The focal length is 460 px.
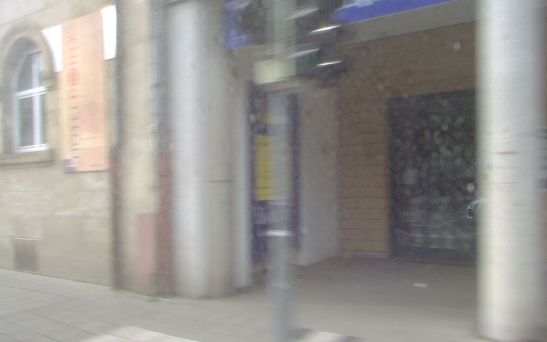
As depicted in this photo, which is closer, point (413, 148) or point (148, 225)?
point (148, 225)

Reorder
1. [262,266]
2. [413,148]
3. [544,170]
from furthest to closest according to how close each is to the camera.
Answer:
[413,148] > [262,266] > [544,170]

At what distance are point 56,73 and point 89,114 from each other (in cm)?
113

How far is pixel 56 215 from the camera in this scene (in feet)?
24.2

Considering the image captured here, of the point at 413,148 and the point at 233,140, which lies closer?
the point at 233,140

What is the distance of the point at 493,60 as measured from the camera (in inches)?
168

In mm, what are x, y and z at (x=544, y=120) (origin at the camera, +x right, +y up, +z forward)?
(2465, 439, 4099)

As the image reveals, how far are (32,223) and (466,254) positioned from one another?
7.57 m

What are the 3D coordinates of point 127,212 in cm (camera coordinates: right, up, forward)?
(-202, -56, 643)

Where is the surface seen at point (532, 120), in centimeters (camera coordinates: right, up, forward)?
(232, 43, 404)

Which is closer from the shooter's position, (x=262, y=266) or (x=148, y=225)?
(x=148, y=225)

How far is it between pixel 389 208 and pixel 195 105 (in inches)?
175

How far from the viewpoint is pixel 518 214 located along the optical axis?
4057 millimetres

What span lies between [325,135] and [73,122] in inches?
173

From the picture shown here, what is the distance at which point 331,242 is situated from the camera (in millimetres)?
8945

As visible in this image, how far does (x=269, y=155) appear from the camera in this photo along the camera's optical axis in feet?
24.1

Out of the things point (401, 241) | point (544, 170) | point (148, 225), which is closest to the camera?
point (544, 170)

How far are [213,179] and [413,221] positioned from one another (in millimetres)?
4461

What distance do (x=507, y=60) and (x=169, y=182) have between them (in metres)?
4.20

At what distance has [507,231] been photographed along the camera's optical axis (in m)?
4.09

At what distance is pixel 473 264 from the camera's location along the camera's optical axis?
26.3 ft

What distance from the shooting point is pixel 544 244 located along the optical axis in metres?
4.05

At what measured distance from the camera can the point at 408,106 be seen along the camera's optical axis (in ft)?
31.0
